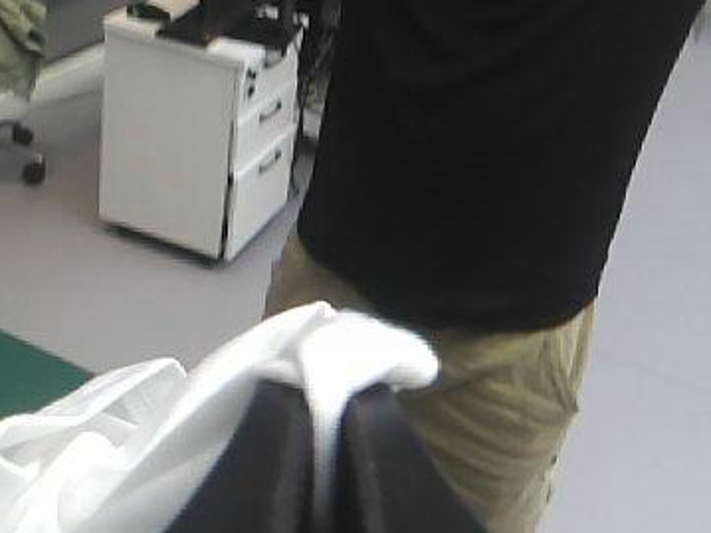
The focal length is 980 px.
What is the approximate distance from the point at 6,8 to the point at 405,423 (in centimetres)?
282.9

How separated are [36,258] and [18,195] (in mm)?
355

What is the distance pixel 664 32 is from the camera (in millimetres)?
822

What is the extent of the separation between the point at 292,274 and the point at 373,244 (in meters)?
0.157

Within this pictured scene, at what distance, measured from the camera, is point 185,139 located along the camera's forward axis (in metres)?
2.533

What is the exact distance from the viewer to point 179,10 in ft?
8.131

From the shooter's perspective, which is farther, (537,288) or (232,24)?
(232,24)

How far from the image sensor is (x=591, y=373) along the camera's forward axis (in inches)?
100.17

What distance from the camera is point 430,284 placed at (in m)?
1.011

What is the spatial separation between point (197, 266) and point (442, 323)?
1.769 m

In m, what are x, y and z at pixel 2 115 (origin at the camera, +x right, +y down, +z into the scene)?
(-1.189, -0.507, 3.234)

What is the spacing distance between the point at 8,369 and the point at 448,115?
51.3 centimetres

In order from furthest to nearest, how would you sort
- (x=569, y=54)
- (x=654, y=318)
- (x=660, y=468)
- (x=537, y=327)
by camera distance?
(x=654, y=318)
(x=660, y=468)
(x=537, y=327)
(x=569, y=54)

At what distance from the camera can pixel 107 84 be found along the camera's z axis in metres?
2.538

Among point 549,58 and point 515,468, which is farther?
point 515,468

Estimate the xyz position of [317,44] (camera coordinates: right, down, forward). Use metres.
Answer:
(-0.124, -0.735, 3.190)

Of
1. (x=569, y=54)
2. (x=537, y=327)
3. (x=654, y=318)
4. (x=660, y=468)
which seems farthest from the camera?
(x=654, y=318)

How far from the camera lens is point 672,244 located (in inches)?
125.88

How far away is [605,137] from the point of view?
2.908 ft

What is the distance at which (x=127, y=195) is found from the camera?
2698 millimetres

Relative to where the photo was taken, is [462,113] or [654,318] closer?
[462,113]

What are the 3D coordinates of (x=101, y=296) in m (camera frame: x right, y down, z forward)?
(-0.658, 0.077, 2.530)

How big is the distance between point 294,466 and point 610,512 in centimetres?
214.8
